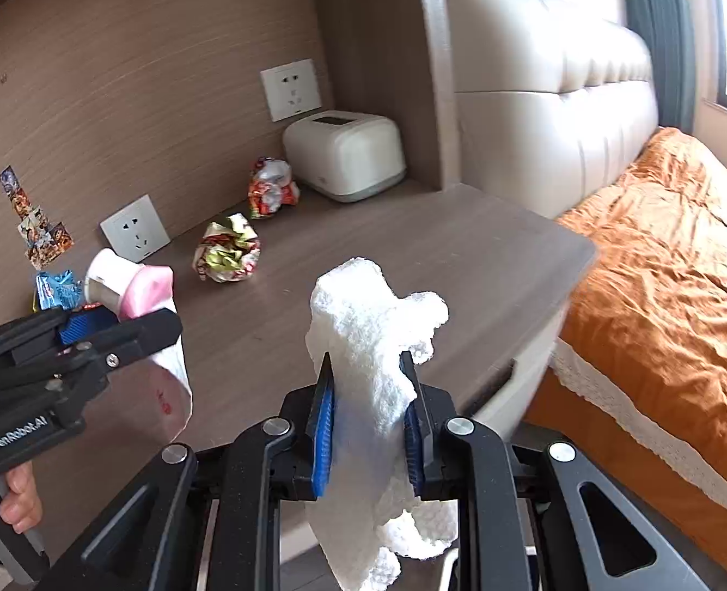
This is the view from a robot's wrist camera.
> Please tell me the depth of the crumpled white paper towel at (369,360) as seen from the camera. Answer in a sentence.
The photo places the crumpled white paper towel at (369,360) at a depth of 101 millimetres.
> Point (573,30) — depth? Answer in a sentence.
Measured from the camera, point (573,30) is 467 millimetres away.
> I want the one farther from the camera, point (221,12) or point (122,315). Answer in a sentence.
Of point (221,12) and point (122,315), the more distant from the viewpoint is point (221,12).
> Camera-to-point (631,384) range? Answer in a sentence.
Point (631,384) sits 453 millimetres from the camera.
